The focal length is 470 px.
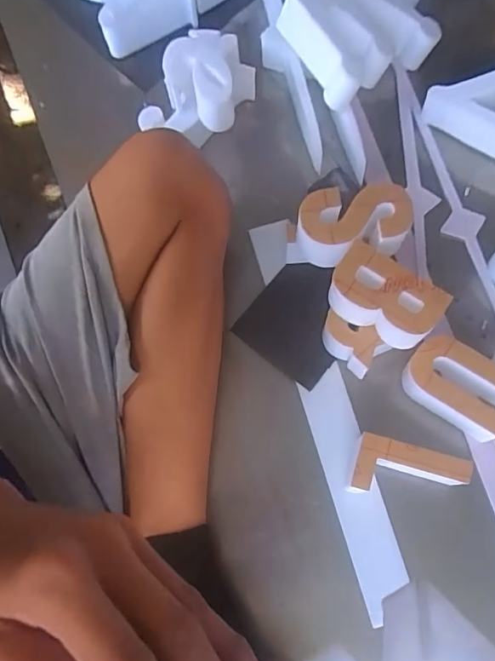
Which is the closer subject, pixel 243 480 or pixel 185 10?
pixel 243 480

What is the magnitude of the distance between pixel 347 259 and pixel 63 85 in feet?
1.646

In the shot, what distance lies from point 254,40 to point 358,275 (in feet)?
1.419

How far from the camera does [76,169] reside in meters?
0.720

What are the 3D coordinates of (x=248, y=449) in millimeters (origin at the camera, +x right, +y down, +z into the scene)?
(2, 138, 502)

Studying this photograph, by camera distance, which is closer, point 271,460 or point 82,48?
point 271,460

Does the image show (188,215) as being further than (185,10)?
No

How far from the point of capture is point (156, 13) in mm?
692

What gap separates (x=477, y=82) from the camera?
59.2 centimetres

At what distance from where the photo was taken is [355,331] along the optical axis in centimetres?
49.7

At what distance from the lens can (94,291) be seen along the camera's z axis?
1.503 feet

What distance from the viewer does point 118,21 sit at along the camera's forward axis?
693 millimetres

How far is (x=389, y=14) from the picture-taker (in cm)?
62.1

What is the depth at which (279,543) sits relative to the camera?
17.85 inches

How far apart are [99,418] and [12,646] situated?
0.995 ft

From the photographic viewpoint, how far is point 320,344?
0.538 meters

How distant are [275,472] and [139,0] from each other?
0.624 m

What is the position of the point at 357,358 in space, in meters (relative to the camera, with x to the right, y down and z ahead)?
(0.114, 0.037, 0.486)

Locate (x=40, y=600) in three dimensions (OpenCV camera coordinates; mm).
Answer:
(-70, 92, 146)

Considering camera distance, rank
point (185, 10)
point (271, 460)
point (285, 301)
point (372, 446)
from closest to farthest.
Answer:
point (372, 446), point (271, 460), point (285, 301), point (185, 10)

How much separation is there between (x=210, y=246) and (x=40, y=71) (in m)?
0.448

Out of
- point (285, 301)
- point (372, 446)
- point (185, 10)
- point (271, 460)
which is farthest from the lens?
point (185, 10)

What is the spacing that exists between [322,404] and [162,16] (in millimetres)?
535
